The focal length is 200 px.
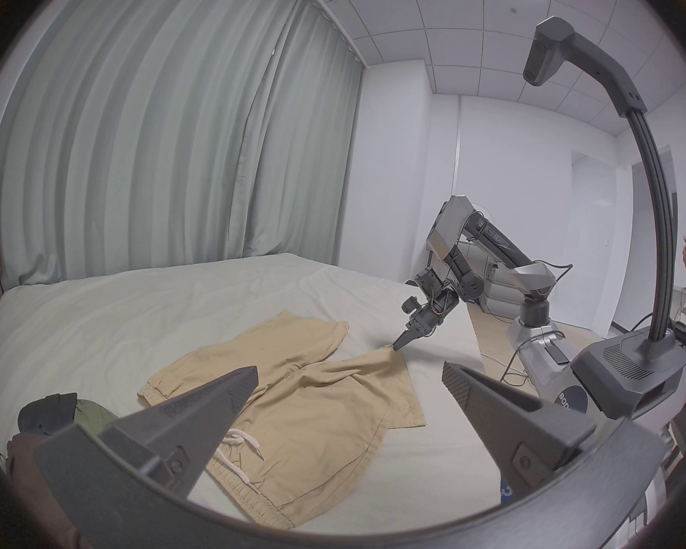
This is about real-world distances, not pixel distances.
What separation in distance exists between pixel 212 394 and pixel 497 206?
294.2 cm

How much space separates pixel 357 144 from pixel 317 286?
6.222 feet

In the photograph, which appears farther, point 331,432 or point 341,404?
point 341,404

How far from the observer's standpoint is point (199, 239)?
1063mm

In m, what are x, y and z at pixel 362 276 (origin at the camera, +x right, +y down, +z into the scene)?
(0.129, 0.016, 1.283)

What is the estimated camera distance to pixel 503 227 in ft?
6.675

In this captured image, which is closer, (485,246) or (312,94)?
(485,246)

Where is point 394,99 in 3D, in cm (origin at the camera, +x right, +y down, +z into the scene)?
(57.9, -198.8, 174.3)

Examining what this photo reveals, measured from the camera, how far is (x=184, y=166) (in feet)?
2.651

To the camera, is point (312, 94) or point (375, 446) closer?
point (375, 446)

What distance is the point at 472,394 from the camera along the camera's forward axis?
7.0 centimetres

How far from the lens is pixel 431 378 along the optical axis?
0.417 meters

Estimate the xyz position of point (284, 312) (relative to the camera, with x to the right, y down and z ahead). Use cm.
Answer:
(-19.1, 12.5, 63.1)

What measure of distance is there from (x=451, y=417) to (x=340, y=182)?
7.345 feet

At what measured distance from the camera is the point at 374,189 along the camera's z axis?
206.4 cm

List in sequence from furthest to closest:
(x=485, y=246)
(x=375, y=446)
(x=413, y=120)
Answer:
(x=413, y=120)
(x=485, y=246)
(x=375, y=446)

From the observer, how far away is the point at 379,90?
1.771 m

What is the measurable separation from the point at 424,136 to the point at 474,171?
2.570 feet

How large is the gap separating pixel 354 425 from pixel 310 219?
184.2 cm

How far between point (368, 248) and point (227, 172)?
5.192ft

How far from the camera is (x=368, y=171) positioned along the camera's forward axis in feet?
6.697

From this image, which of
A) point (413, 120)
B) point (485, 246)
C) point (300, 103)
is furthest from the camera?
point (413, 120)

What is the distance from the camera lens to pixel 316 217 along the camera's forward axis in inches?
76.39
